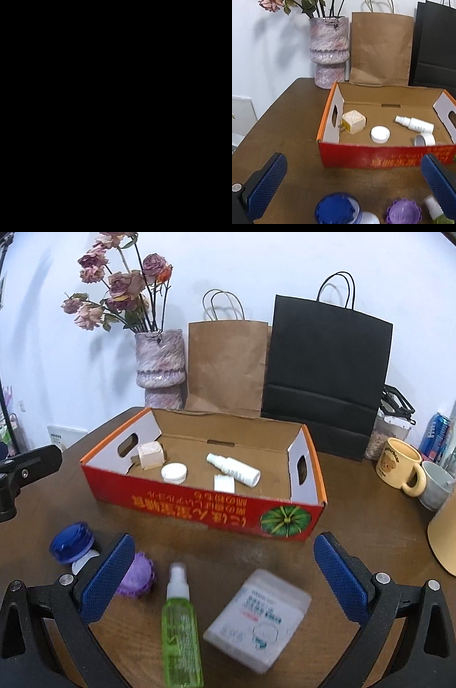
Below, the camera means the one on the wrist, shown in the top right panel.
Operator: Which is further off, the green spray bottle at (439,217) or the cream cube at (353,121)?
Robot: The cream cube sits farther back.
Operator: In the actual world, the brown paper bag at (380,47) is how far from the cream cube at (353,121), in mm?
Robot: 276 mm
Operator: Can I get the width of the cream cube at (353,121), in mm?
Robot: roughly 55 mm
